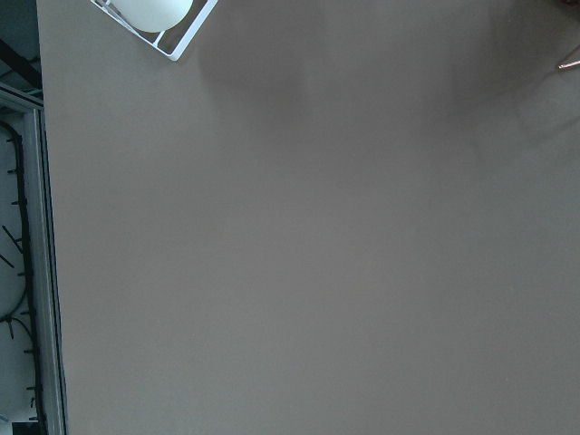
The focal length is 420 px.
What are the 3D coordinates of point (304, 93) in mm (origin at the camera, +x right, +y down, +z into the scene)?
(14, -134, 449)

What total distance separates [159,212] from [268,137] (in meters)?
0.147

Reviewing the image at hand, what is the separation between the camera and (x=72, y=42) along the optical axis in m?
0.491

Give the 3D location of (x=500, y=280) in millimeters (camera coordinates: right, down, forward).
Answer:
(206, 59, 413)

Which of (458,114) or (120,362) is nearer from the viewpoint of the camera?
(458,114)

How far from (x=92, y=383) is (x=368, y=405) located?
0.995ft

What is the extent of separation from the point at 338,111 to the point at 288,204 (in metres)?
0.111

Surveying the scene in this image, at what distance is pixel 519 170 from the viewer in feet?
1.360

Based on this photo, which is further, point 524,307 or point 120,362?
point 120,362

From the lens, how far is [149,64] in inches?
18.75

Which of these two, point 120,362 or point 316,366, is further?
point 120,362

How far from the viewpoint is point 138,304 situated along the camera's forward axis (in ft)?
1.532

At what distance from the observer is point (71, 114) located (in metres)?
0.488

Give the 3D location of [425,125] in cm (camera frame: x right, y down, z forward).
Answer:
(13.7, -9.6, 42.9)

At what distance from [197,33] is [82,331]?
35.8 centimetres

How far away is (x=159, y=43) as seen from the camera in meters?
0.468

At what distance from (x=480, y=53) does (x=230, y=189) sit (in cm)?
29.2

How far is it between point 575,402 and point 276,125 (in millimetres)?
401

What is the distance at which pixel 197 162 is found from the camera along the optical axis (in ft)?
1.521

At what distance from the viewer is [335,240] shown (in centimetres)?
43.8

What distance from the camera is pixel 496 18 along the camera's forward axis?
0.423 meters
